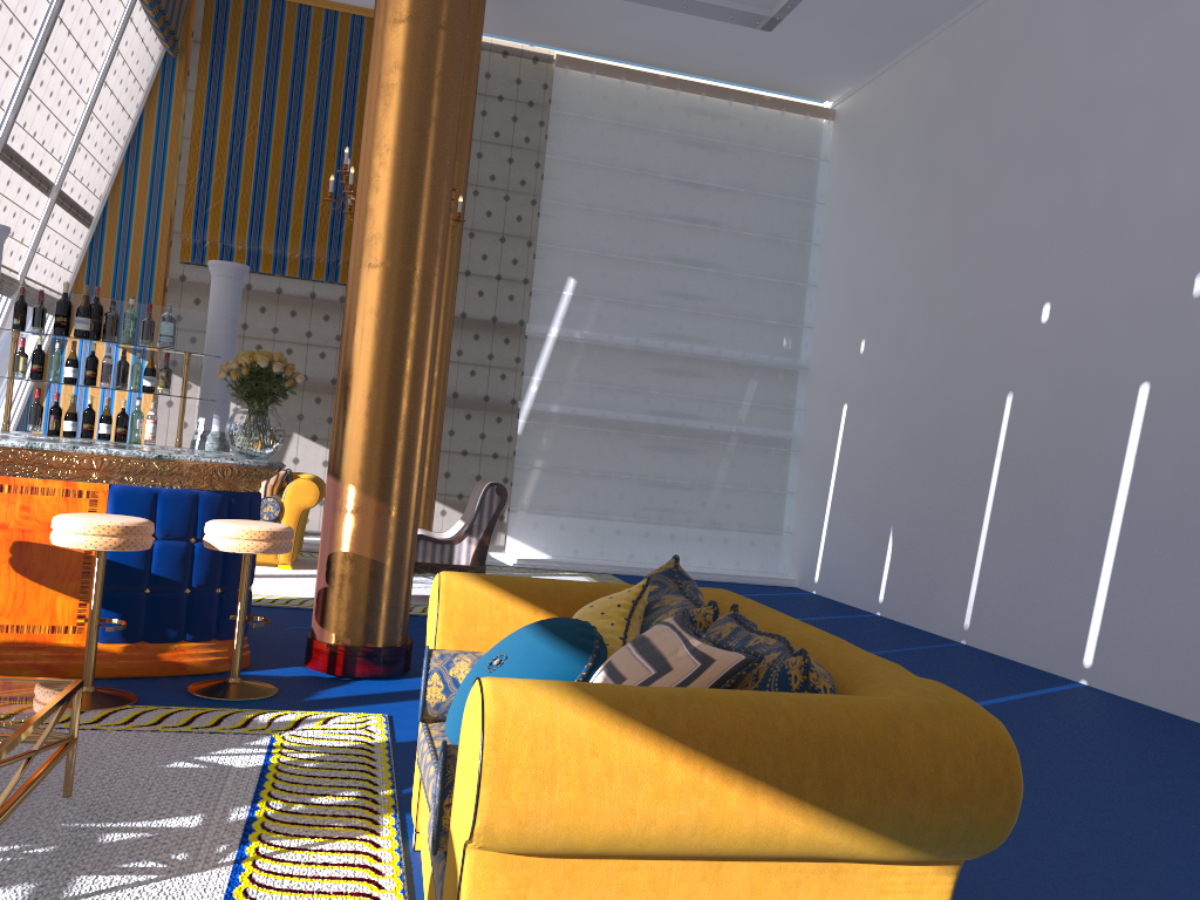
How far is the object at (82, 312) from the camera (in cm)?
581.4
